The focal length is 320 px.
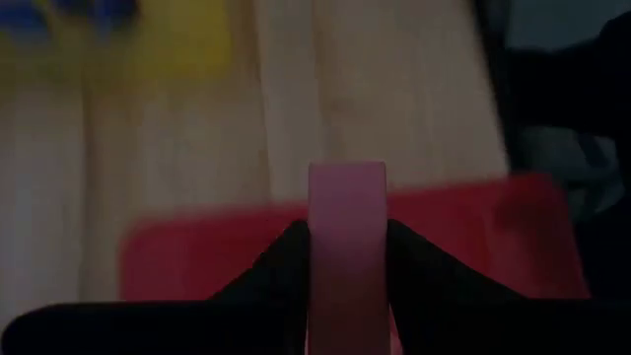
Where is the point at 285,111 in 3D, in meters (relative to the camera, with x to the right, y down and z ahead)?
(-0.028, -0.059, 0.275)

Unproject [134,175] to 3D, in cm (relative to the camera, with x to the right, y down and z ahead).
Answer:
(-14.6, -0.4, 25.3)

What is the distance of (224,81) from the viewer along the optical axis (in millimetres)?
276

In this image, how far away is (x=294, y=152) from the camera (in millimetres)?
268

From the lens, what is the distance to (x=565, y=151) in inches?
11.36

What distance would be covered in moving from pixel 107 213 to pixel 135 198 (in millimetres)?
23

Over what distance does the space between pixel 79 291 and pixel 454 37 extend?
15.12 inches

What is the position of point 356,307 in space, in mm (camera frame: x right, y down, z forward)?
(11, 35, 88)

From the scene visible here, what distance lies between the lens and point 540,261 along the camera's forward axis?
0.237m

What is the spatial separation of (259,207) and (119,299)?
0.119 metres

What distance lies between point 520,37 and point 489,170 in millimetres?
144

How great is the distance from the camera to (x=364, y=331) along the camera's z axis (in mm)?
87

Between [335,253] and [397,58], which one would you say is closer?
[335,253]

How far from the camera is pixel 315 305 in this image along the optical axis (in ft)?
0.286

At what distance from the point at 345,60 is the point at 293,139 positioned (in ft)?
0.297

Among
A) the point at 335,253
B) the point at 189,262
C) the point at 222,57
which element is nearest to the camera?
the point at 335,253

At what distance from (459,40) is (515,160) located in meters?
0.125

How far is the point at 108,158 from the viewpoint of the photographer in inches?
9.99

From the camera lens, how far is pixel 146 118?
0.263 meters

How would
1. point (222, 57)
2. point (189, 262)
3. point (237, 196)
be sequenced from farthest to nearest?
point (222, 57)
point (237, 196)
point (189, 262)

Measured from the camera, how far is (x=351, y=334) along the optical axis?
8.6 cm

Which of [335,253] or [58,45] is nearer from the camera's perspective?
[335,253]

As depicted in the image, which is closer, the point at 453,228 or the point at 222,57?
the point at 453,228
